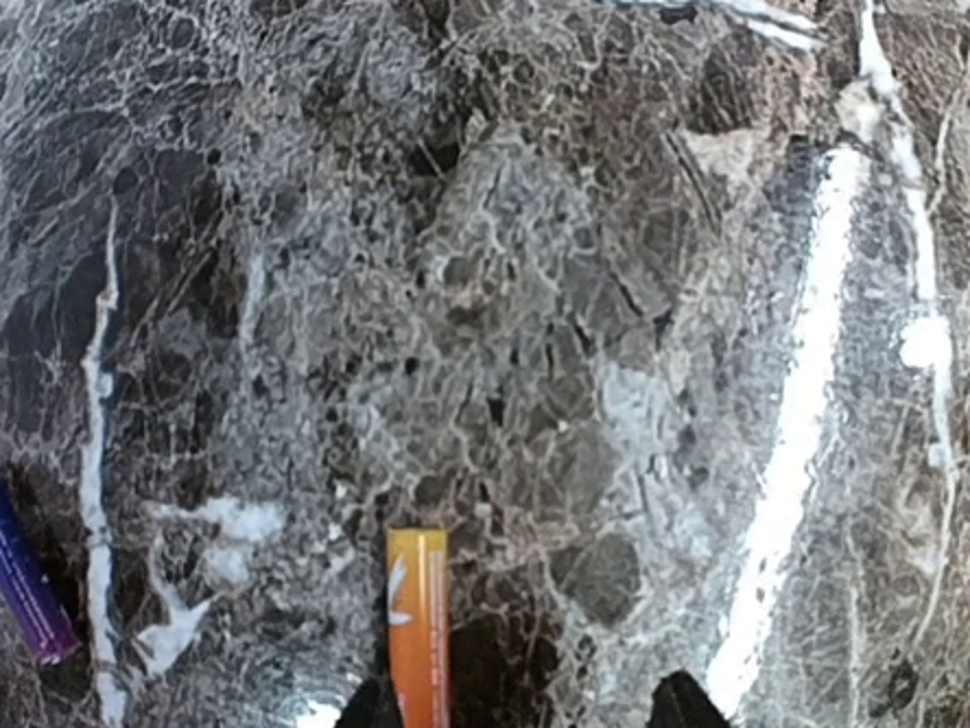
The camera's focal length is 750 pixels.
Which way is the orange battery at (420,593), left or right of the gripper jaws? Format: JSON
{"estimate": "left"}
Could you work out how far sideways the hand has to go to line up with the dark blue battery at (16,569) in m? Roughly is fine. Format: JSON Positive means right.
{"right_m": -0.10}
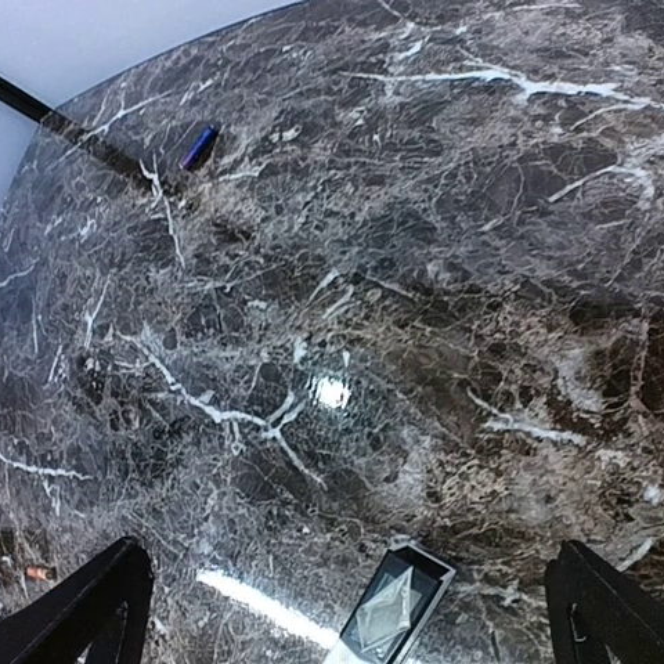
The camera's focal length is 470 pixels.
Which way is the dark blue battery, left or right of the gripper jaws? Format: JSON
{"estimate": "left"}
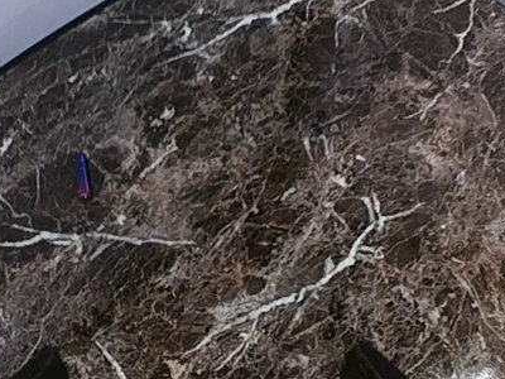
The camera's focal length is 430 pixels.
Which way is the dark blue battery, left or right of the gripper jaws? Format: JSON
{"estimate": "left"}
